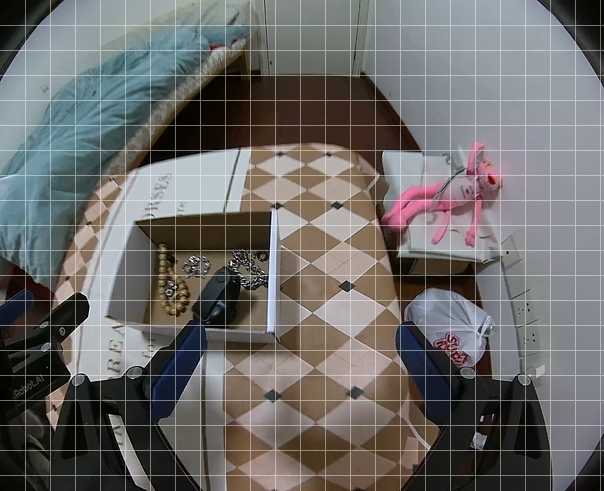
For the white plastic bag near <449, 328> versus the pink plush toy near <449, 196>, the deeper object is the pink plush toy.
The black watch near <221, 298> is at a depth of 202 mm.
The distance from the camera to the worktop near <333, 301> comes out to 248 mm.
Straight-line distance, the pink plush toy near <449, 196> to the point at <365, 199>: 461 mm.
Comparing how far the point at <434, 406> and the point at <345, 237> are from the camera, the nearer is the point at <434, 406>.
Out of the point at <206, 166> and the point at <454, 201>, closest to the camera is the point at <206, 166>.
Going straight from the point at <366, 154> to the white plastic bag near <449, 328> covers 892 mm.
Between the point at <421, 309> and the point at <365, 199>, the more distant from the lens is the point at <421, 309>.
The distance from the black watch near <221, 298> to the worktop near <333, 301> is 118 mm.
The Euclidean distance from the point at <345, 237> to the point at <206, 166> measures 266 mm.
